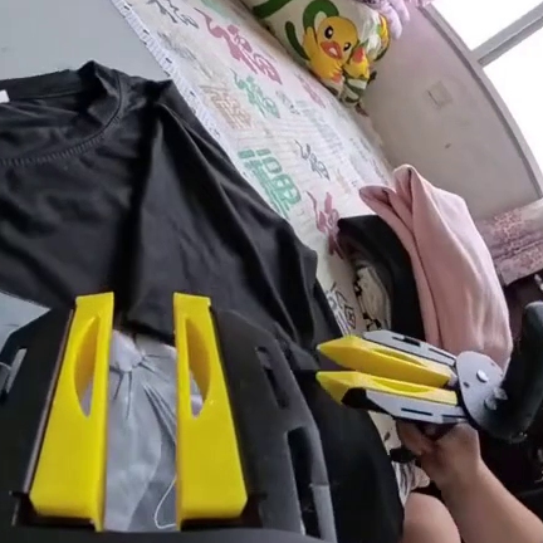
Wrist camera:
[request] Figure out the depth difference between the spot at pixel (289, 302) and the closer spot at pixel (40, 347)
[A] 25.1 cm
[B] 14.5 cm
[reply] A
[request] Figure out the depth difference between the spot at pixel (96, 47) and the closer spot at pixel (43, 498)
[A] 113.1 cm
[B] 40.5 cm
[C] 24.3 cm
[D] 67.7 cm
[reply] C
[request] Figure out the depth difference between the spot at pixel (367, 120) and the closer spot at pixel (64, 169)
[A] 395.9 cm
[B] 68.4 cm
[C] 220.5 cm
[D] 122.8 cm
[reply] D
[request] The spot at pixel (40, 347) from the spot at pixel (96, 47), distance?
[A] 62.0 cm
[B] 34.8 cm
[C] 197.4 cm
[D] 110.7 cm
[reply] B
[request] I want to know how far the spot at pixel (184, 54) is from the camera.
[A] 77.5 cm
[B] 43.6 cm
[reply] B
